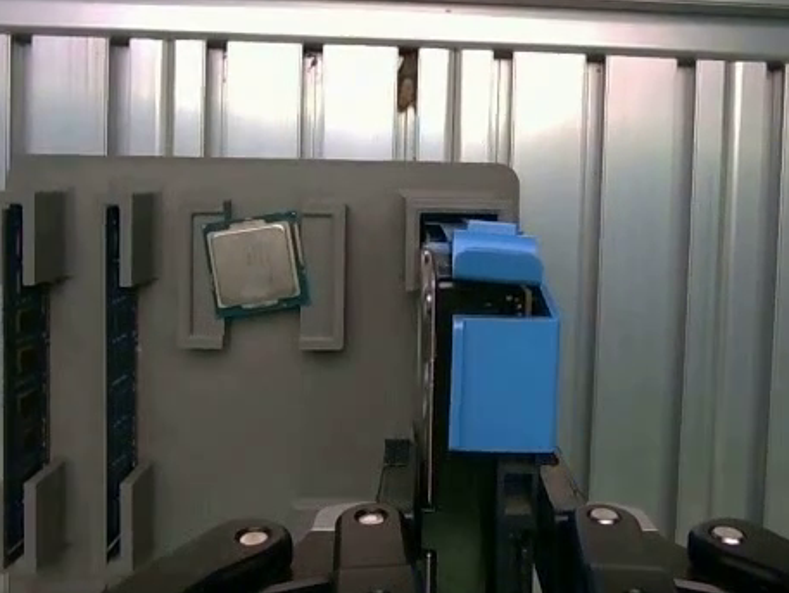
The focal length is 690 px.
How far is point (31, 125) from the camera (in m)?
0.280
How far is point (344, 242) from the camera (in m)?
0.271
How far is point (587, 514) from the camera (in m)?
0.112
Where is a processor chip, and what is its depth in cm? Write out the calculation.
Position in the image: (256, 261)
Endpoints: (249, 217), (263, 310)
Span in the image = sqrt((263 - 249)**2 + (310 - 217)**2) = 94 px
Real span ~ 3.7 cm
Distance = focal length * real span / span in the image = 690 * 3.7 / 94 = 27.2 cm
